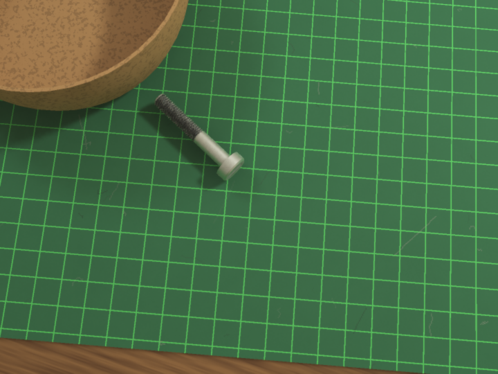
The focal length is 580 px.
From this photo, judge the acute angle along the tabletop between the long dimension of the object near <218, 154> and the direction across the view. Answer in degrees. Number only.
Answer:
44
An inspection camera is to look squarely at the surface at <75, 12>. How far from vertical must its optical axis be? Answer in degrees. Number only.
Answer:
0
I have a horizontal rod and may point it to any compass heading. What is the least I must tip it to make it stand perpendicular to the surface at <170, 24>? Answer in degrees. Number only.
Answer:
1
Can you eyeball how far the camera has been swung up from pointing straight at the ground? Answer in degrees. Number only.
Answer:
12
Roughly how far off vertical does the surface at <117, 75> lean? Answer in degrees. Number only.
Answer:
1
